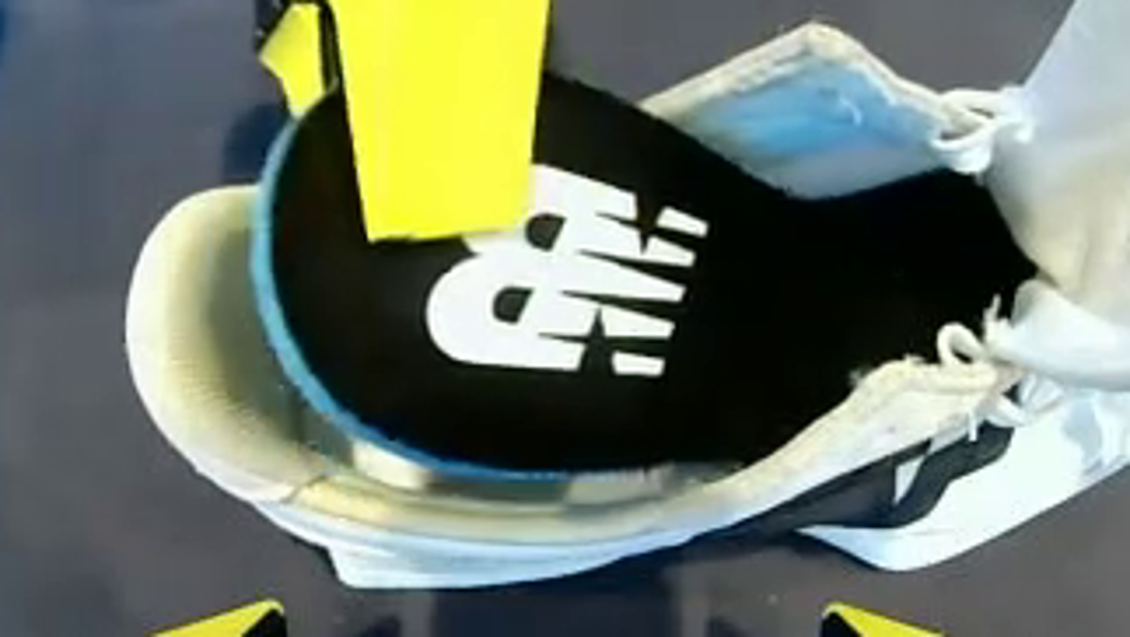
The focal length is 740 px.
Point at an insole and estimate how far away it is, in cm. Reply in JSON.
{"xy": [673, 313], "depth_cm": 11.3}
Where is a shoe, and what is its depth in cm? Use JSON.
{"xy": [526, 400], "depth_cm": 10.1}
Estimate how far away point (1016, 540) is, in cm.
19.4
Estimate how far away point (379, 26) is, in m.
0.073
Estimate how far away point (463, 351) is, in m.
0.096
